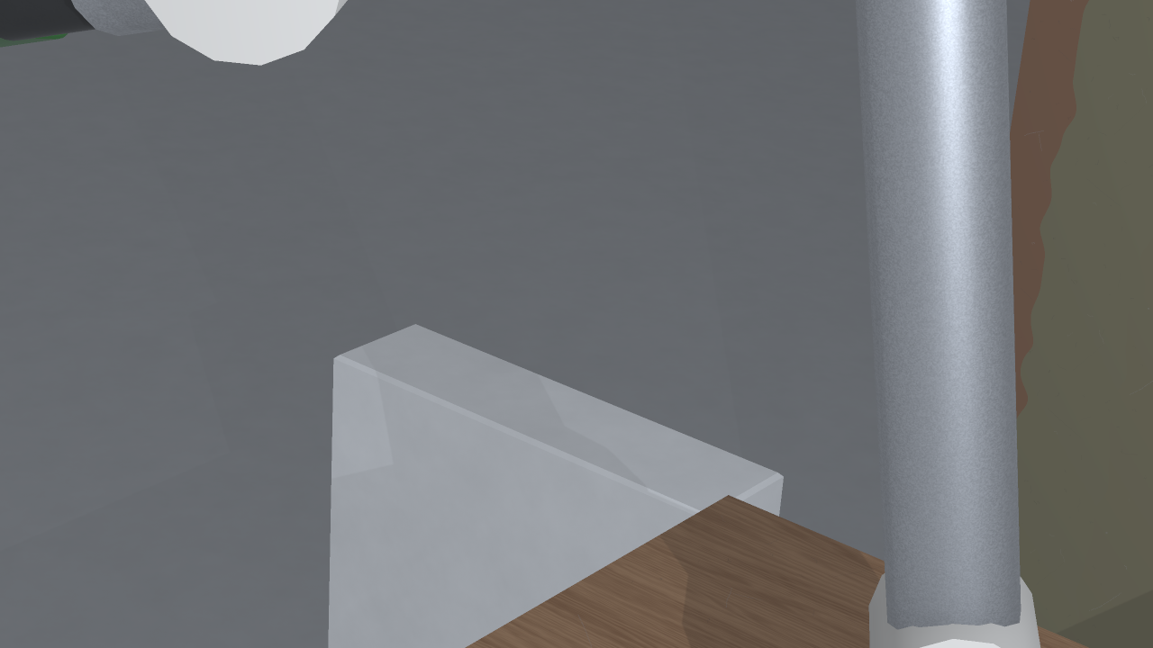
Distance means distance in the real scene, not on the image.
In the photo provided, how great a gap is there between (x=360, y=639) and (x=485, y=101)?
7.490ft

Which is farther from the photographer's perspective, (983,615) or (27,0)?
(983,615)

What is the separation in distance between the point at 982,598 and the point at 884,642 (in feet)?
0.158

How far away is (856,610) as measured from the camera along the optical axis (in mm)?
1137

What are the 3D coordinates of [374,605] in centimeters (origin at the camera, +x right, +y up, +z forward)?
(-19.8, -27.6, 209.9)

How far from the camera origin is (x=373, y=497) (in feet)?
6.738

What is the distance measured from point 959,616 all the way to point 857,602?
0.923 feet

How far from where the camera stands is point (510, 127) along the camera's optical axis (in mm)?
4142

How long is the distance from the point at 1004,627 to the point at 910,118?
0.223 metres

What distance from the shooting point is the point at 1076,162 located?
1.398 m

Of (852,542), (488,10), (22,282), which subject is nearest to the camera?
(852,542)

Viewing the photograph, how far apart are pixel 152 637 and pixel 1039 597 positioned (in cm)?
123.0

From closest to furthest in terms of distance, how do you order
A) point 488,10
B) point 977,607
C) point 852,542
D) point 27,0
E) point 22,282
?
point 27,0 < point 977,607 < point 852,542 < point 22,282 < point 488,10

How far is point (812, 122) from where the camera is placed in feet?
14.059

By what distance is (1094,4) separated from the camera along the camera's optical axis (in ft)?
4.457

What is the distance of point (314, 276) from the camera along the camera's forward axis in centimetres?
340.9

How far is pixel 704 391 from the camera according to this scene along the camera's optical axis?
10.203 feet

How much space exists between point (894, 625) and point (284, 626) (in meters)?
1.659

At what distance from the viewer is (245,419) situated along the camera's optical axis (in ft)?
9.635

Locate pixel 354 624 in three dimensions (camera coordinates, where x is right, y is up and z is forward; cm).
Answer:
(-22.0, -29.8, 212.7)

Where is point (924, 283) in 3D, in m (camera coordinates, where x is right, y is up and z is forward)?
(0.132, 0.015, 0.811)

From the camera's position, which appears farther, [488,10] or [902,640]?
[488,10]
